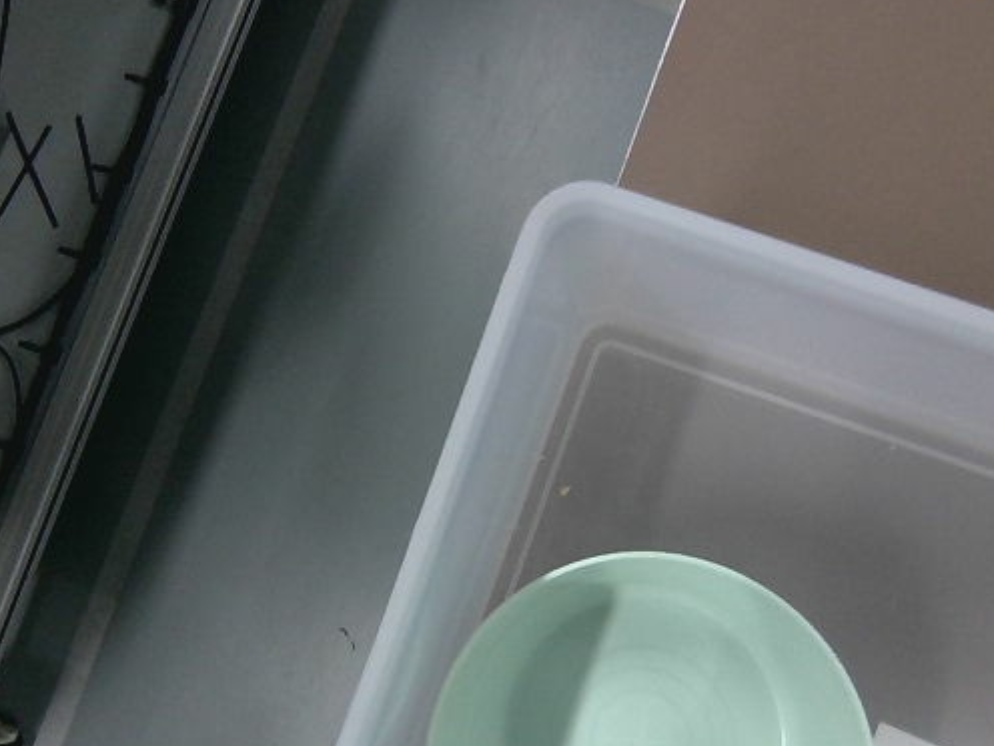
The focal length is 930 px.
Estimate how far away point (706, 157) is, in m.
0.31
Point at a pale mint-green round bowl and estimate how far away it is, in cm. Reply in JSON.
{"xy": [646, 720], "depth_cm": 29.3}
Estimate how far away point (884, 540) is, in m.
0.29
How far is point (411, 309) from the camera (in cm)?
116.3
